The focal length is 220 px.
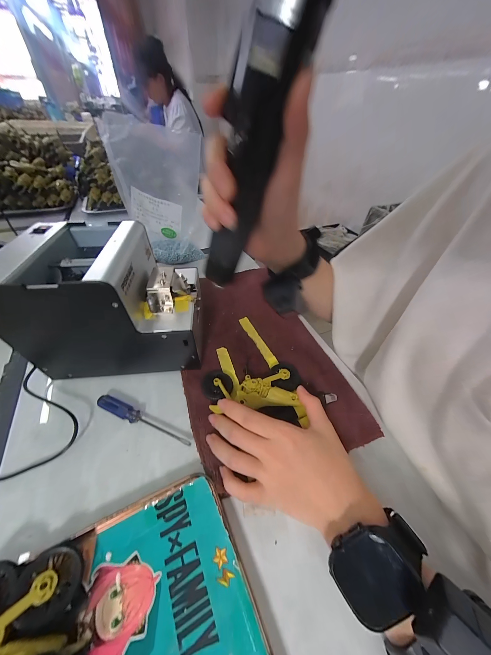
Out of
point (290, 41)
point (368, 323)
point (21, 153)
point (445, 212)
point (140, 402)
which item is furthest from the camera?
point (21, 153)

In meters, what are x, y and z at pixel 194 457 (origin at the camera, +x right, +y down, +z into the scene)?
(-0.052, 0.133, 0.222)

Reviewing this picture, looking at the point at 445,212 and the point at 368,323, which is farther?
the point at 368,323

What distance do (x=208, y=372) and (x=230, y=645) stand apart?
20.9 centimetres

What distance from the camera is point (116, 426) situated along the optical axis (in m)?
0.24

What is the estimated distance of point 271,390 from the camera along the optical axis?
25.0 centimetres

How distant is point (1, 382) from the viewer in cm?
27.1

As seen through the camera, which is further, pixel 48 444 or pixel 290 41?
pixel 48 444

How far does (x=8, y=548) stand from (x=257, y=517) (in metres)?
0.20

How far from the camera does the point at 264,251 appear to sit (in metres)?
0.21

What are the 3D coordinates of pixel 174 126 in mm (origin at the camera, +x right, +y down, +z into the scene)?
(-390, -1114, 1198)

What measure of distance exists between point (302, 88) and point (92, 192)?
0.69m

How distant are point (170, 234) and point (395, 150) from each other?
1609mm

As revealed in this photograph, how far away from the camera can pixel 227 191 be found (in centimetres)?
15.6

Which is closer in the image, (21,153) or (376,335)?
(376,335)

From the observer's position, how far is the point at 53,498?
7.80 inches

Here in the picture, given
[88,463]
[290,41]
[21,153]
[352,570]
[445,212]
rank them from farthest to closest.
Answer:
[21,153]
[88,463]
[445,212]
[352,570]
[290,41]

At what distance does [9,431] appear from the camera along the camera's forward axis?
9.32 inches

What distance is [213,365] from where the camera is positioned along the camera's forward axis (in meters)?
0.29

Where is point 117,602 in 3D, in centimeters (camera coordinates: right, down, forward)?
(-9.3, 20.1, 15.8)

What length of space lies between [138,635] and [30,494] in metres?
0.14

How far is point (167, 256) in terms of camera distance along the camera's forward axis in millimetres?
450
